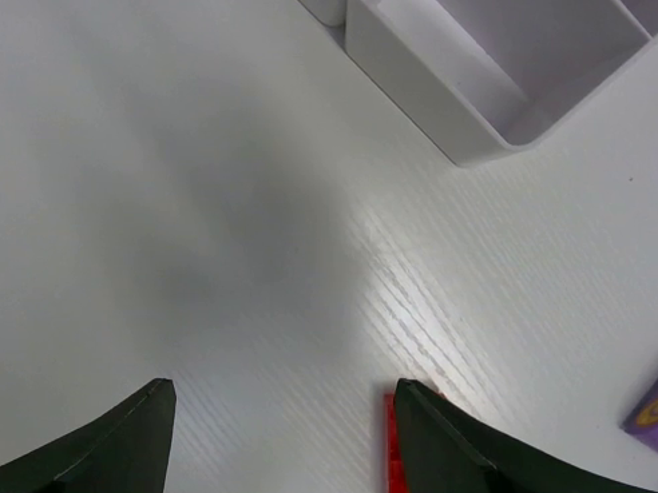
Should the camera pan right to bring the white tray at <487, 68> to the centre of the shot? yes
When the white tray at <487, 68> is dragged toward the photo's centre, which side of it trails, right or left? right
